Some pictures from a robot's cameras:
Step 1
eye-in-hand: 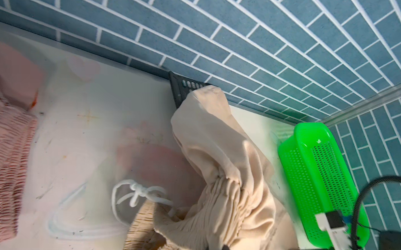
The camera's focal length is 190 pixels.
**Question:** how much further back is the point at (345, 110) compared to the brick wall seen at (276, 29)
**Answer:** 333 millimetres

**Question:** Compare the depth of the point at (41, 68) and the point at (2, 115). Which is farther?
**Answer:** The point at (41, 68)

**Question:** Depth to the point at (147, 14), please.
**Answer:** 344 millimetres

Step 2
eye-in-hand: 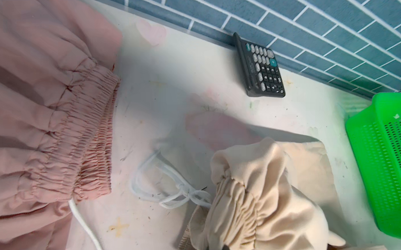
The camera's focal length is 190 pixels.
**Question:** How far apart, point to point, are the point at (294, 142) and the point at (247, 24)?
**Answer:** 252 millimetres

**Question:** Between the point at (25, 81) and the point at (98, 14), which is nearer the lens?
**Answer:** The point at (25, 81)

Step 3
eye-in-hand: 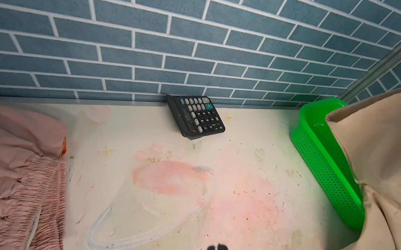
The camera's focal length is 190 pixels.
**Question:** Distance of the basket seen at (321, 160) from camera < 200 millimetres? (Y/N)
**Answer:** N

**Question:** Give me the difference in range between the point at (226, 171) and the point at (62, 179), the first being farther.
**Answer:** 124 millimetres

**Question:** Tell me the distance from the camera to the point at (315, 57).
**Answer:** 547 millimetres

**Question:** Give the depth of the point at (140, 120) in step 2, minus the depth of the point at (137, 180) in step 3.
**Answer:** -95 millimetres

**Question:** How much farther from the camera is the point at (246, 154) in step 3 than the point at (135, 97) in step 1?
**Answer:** 107 millimetres

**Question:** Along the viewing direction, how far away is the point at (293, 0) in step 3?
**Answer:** 395 millimetres

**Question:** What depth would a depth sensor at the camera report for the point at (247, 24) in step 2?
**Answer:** 395 millimetres

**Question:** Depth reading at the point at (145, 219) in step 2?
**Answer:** 270 millimetres

